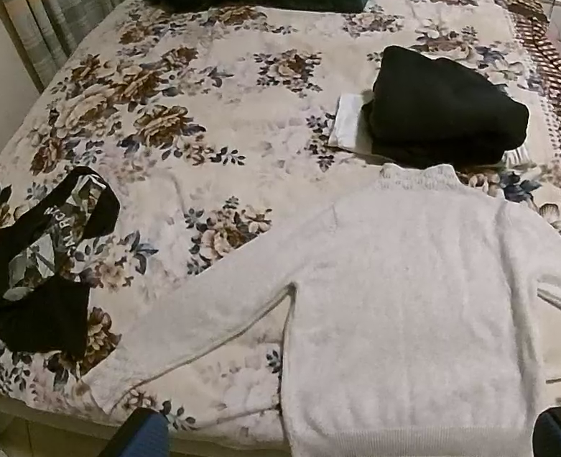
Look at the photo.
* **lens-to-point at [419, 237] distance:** 0.809 meters.
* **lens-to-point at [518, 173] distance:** 0.846 meters.
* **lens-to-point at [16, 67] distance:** 1.441 meters.
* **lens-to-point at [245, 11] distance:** 1.406 meters.
